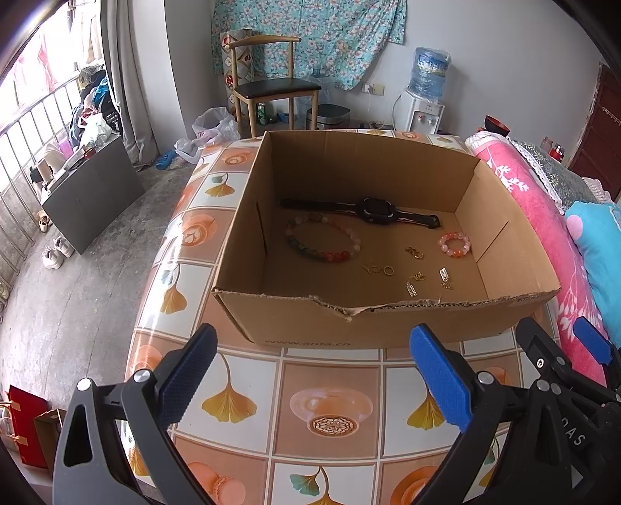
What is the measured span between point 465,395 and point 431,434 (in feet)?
0.612

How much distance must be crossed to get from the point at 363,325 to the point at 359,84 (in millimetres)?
1829

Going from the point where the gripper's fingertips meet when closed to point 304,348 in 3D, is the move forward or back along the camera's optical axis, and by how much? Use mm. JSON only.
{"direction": "forward", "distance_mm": 99}

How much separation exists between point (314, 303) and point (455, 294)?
22.9 centimetres

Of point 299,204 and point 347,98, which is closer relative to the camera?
point 299,204

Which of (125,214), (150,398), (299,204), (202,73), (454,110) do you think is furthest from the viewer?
(454,110)

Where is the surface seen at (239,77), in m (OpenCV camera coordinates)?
(-0.484, -1.241, 1.209)

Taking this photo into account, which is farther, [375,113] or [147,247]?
[375,113]

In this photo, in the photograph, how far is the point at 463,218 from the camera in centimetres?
32.7

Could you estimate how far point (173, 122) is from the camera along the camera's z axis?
1.197 m

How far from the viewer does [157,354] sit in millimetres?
212

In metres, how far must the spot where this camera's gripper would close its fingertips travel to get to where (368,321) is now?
0.048

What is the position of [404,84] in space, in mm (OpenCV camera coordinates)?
(691, -1314, 1313)

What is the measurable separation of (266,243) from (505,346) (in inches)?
13.36

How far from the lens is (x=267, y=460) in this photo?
0.161 meters

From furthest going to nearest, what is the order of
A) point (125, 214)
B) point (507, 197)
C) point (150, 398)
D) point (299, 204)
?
point (125, 214) > point (299, 204) > point (507, 197) > point (150, 398)

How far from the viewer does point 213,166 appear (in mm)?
423

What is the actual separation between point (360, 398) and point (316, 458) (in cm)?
7.4

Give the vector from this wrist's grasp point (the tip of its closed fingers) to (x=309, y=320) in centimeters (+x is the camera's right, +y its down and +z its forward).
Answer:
(-0.1, 0.5, 2.9)

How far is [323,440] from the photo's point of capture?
17.6 cm

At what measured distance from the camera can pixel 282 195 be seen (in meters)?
0.342

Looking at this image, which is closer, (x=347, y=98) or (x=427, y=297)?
(x=427, y=297)

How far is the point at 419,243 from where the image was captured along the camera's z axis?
0.313m

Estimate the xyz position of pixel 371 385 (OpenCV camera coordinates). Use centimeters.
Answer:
(5.9, 12.2, 20.8)

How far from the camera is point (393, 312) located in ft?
0.467

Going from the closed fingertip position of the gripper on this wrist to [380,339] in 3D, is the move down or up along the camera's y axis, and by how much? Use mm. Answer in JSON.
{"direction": "down", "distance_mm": 34}

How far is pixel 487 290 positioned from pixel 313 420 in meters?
0.275
